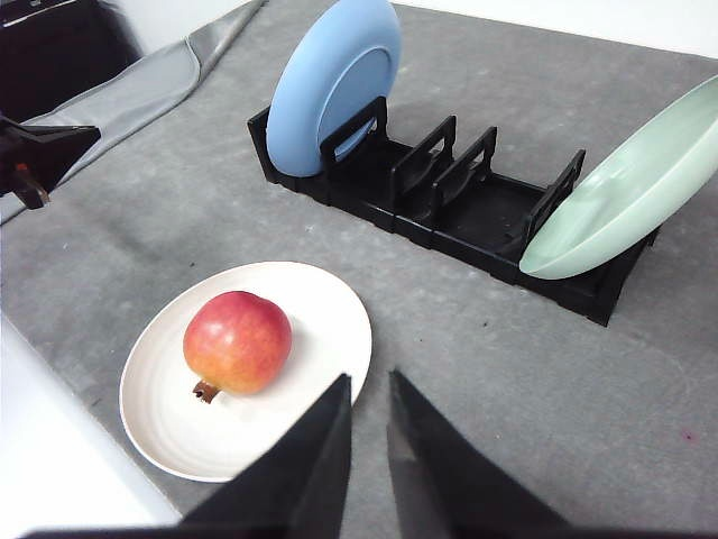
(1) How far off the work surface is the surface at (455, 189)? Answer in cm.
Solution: It's 2.6 cm up.
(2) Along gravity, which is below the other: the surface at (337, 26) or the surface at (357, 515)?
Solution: The surface at (357, 515) is lower.
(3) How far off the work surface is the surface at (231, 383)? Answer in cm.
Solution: It's 4.4 cm up.
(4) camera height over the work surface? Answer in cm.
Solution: The camera is at 35.7 cm.
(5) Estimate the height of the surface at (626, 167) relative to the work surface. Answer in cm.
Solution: Its height is 6.0 cm.
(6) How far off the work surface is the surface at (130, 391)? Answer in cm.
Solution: It's 2.1 cm up.
